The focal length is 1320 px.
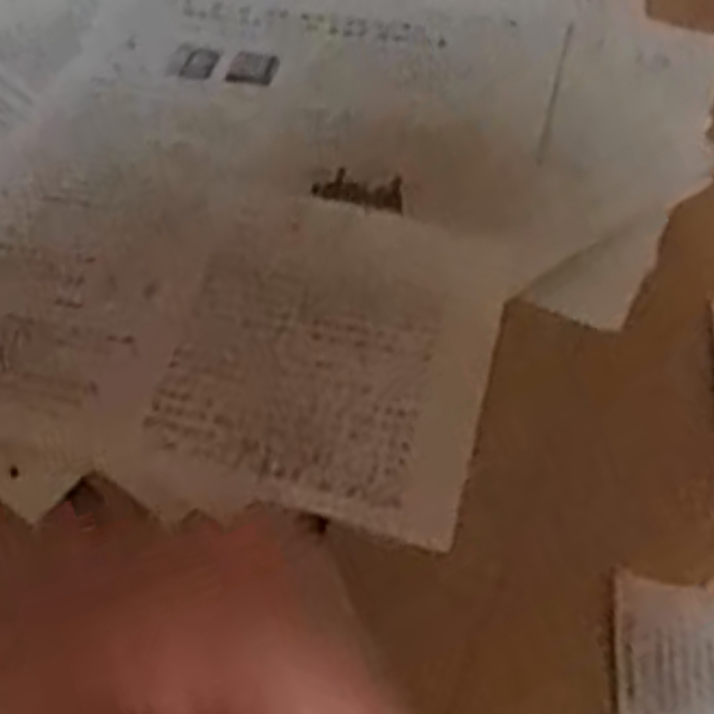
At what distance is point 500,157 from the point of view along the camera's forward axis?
1.678 feet

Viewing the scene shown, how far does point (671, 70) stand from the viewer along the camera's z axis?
0.56 m

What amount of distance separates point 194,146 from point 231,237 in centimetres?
6.1

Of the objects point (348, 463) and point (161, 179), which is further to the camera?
point (161, 179)

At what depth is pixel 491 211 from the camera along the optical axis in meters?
0.48

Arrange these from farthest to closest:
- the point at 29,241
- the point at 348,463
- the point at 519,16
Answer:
the point at 519,16 → the point at 29,241 → the point at 348,463

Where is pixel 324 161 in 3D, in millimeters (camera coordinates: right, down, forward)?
(-12, -74, 498)

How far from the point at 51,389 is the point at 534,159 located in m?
0.21

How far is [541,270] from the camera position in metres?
0.46

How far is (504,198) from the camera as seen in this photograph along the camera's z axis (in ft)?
1.61

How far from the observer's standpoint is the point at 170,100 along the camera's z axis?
1.740 feet

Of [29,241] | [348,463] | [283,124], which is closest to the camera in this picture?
[348,463]

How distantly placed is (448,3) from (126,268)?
226 mm

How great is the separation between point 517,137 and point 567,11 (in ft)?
0.32

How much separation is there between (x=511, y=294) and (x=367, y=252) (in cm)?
5.1

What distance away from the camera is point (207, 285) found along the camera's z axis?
43.8 cm

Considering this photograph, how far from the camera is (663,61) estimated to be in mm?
570

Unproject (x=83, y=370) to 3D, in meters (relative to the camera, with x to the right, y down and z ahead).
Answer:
(-0.088, 0.004, 0.417)

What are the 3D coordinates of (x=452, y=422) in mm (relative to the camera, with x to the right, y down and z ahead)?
(28, 20, 407)

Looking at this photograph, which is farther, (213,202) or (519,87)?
(519,87)

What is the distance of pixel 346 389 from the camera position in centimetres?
41.6

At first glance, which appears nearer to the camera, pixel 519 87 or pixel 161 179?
pixel 161 179

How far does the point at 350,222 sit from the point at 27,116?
146 millimetres
